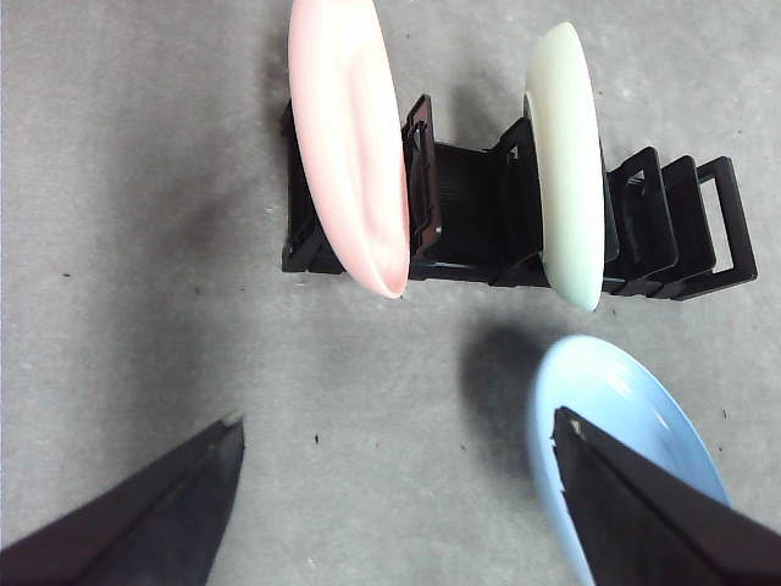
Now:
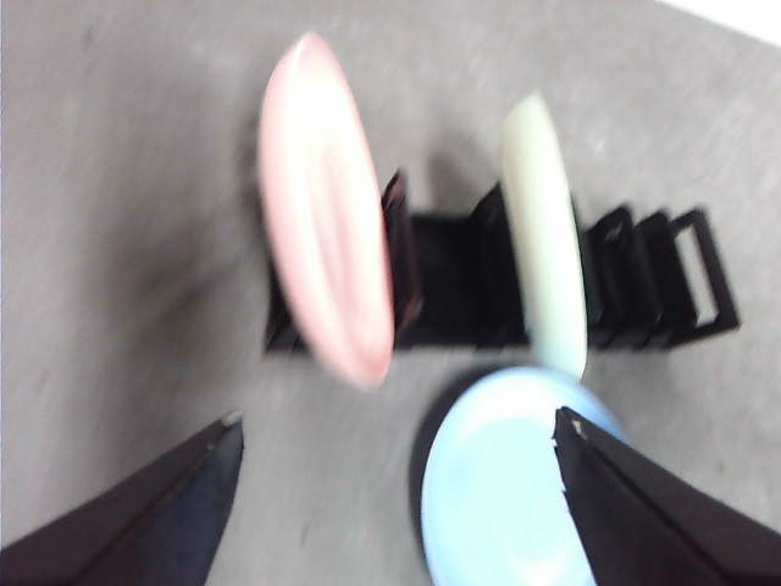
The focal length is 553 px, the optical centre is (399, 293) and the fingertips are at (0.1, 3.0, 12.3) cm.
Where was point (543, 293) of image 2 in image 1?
[564, 221]
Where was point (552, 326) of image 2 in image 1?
[571, 258]
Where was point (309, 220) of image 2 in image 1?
[336, 136]
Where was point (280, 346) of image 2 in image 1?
[299, 259]
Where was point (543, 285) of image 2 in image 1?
[565, 212]
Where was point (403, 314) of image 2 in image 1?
[422, 238]
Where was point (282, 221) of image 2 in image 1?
[310, 134]
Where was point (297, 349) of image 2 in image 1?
[315, 263]
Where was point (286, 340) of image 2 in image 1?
[305, 253]
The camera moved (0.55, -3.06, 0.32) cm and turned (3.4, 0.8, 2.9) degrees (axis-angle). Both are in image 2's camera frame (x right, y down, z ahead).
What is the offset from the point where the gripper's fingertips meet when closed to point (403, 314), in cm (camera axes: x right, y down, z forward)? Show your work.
In image 1: (422, 238)
Lens distortion: small
Without the rotation = (422, 238) rotated by (-3.4, -0.8, -2.9) degrees = (412, 270)
Shift in y = 270 - 314 = -44 px
Pixels from centre = 270 - 293 = -23 px
Depth = (focal length × move down - pixels from centre × move ahead) / shift = (553 × (-3.06) - (-23) × 0.32) / (-44) = (-1692.18 - (-7.36)) / (-44) = -1684.82 / (-44) = 38.3 cm
Right of the camera = (x - centre x) × depth / focal length = (403 - 399) × 38.3 / 553 = 0.3 cm
Down from the camera = (y - centre y) × depth / focal length = (314 - 293) × 38.3 / 553 = 1.5 cm
Offset = (right, down, depth) - fingertips = (0.3, 1.5, 38.3) - (0.1, 3.0, 12.3) = (0.2, -1.5, 26.0) cm
Would closing now pinch that exact spot? no
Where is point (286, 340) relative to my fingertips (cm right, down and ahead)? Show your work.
In image 1: (305, 253)
Lens distortion: small
Without the rotation = (305, 253) rotated by (-3.4, -0.8, -2.9) degrees = (296, 291)
Shift in y = 291 - 340 = -49 px
Pixels from centre = 291 - 293 = -2 px
Depth = (focal length × move down - pixels from centre × move ahead) / shift = (553 × (-3.06) - (-2) × 0.32) / (-49) = (-1692.18 - (-0.64)) / (-49) = -1691.54 / (-49) = 34.5 cm
Right of the camera = (x - centre x) × depth / focal length = (286 - 399) × 34.5 / 553 = -7.0 cm
Down from the camera = (y - centre y) × depth / focal length = (340 - 293) × 34.5 / 553 = 2.9 cm
Offset = (right, down, depth) - fingertips = (-7.0, 2.9, 34.5) - (0.1, 3.0, 12.3) = (-7.1, -0.1, 22.2) cm
Would closing now pinch that exact spot? no
